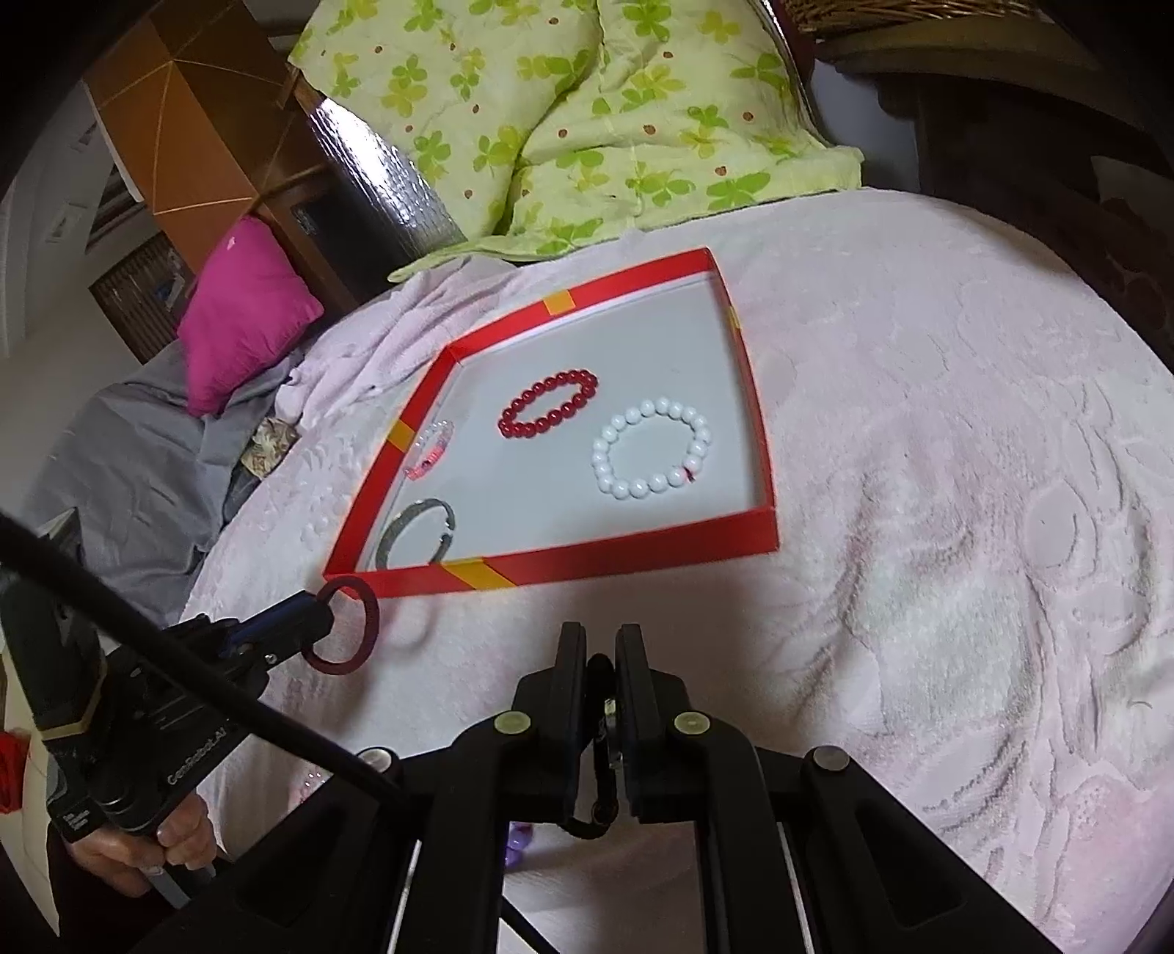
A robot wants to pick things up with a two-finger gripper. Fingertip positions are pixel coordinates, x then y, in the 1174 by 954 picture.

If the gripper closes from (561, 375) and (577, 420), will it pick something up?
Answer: Yes

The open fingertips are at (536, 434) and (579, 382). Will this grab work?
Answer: No

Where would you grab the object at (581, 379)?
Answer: [[494, 437], [608, 380]]

